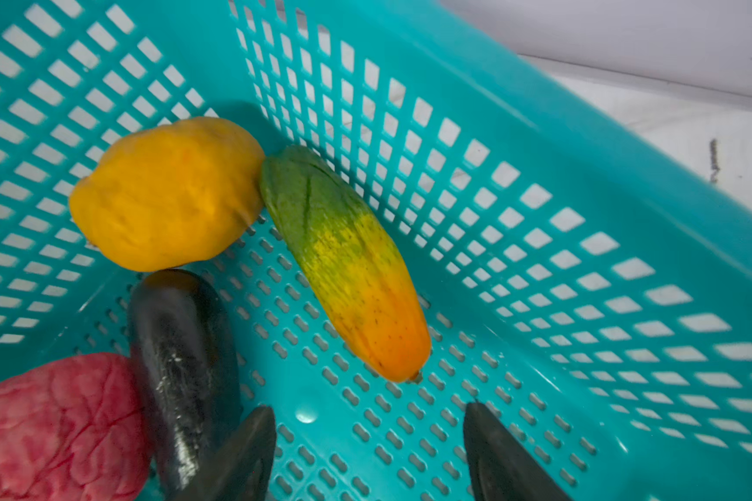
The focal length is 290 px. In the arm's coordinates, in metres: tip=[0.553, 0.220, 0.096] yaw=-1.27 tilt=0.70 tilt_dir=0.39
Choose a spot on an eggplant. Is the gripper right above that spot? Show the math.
Eggplant: pixel (184, 352)
Where the gripper would land: (372, 380)
Offset right in the image ≈ -0.082 m
Offset up in the image ≈ 0.017 m
Image right, in the arm's axes = (cos(yaw), sin(yaw)) = (cos(-1.27), sin(-1.27)) = (0.296, -0.955)
Image up, in the arm's axes = (-sin(yaw), cos(yaw)) = (0.955, 0.296)
Move = offset right × image right + offset up × image up = -0.082 × (0.296, -0.955) + 0.017 × (0.955, 0.296) = (-0.008, 0.083) m
Target = tip + move = (0.553, 0.220) + (-0.008, 0.083) = (0.545, 0.303) m
Distance to move = √((-0.008)² + 0.083²) = 0.083 m
Lined up (within 0.02 m)? 0.083 ≥ 0.02, so no
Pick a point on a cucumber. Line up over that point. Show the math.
Cucumber: pixel (350, 266)
Where the gripper would land: (372, 380)
Offset right in the image ≈ -0.006 m
Offset up in the image ≈ 0.051 m
Image right, in the arm's axes = (cos(yaw), sin(yaw)) = (cos(-1.27), sin(-1.27)) = (0.296, -0.955)
Image up, in the arm's axes = (-sin(yaw), cos(yaw)) = (0.955, 0.296)
Move = offset right × image right + offset up × image up = -0.006 × (0.296, -0.955) + 0.051 × (0.955, 0.296) = (0.047, 0.021) m
Target = tip + move = (0.553, 0.220) + (0.047, 0.021) = (0.600, 0.241) m
Distance to move = √(0.047² + 0.021²) = 0.051 m
Lined up before moving (within 0.02 m)? 0.051 ≥ 0.02, so no
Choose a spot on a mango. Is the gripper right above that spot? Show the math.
Mango: pixel (169, 194)
Where the gripper would land: (372, 380)
Offset right in the image ≈ -0.082 m
Offset up in the image ≈ 0.079 m
Image right, in the arm's axes = (cos(yaw), sin(yaw)) = (cos(-1.27), sin(-1.27)) = (0.296, -0.955)
Image up, in the arm's axes = (-sin(yaw), cos(yaw)) = (0.955, 0.296)
Move = offset right × image right + offset up × image up = -0.082 × (0.296, -0.955) + 0.079 × (0.955, 0.296) = (0.051, 0.102) m
Target = tip + move = (0.553, 0.220) + (0.051, 0.102) = (0.604, 0.322) m
Distance to move = √(0.051² + 0.102²) = 0.114 m
Lined up (within 0.02 m)? 0.114 ≥ 0.02, so no
